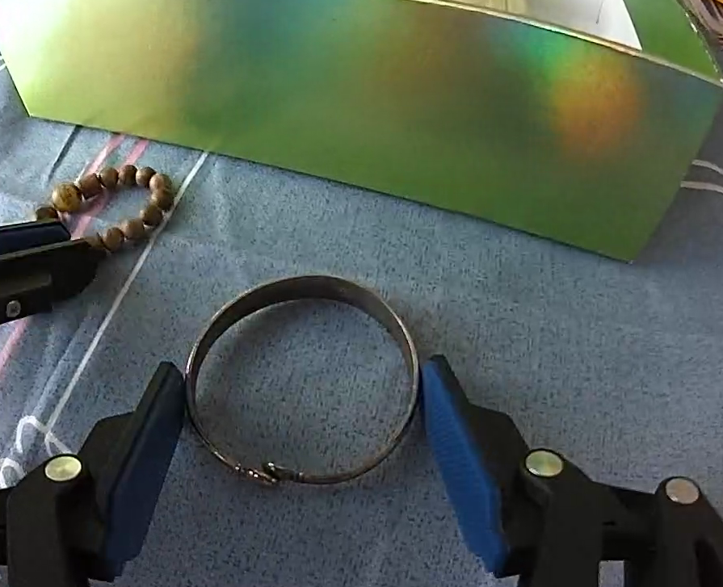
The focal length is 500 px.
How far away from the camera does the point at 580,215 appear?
0.473 feet

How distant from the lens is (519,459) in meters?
0.082

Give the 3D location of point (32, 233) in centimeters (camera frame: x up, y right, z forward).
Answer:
(1.7, -10.6, 13.5)

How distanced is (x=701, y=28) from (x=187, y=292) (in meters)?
0.379

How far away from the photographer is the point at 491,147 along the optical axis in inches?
5.31

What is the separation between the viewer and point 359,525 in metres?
0.111

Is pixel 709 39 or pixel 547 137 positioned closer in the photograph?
pixel 547 137

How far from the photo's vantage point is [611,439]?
0.399ft

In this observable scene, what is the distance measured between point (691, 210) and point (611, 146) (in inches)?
3.30

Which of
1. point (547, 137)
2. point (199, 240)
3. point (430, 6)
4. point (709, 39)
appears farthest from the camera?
point (709, 39)

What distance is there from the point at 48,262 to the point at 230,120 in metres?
0.078

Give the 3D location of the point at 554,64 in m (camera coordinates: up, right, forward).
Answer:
(0.055, 0.049, 0.107)

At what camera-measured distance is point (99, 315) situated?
0.140 meters

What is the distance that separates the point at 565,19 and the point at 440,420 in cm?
23.7

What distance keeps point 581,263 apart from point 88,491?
15.1 cm

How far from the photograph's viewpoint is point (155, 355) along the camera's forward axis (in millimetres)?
133

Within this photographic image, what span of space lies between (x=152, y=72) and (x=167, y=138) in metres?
0.032

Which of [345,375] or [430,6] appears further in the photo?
[345,375]

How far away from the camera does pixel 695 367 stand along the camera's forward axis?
13.3 centimetres

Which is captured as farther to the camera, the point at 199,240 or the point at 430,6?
the point at 199,240

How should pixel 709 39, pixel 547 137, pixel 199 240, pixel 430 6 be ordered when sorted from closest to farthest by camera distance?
pixel 430 6 → pixel 547 137 → pixel 199 240 → pixel 709 39

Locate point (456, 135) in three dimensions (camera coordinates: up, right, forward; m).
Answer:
(0.044, 0.028, 0.135)

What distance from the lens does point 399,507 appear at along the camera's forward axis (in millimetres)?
113
